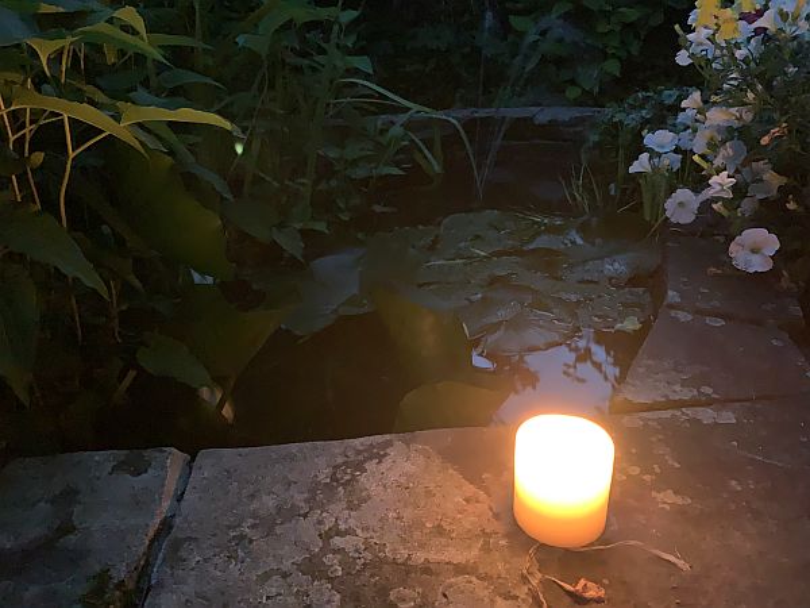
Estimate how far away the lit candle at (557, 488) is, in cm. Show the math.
Endpoints: (563, 414), (563, 547)
Real size ~ 15.1 cm
Size in the image = 547 - 414 = 133 px
Focal length ~ 820 px
Depth = focal length * real size / size in the image = 820 * 15.1 / 133 = 93.1 cm
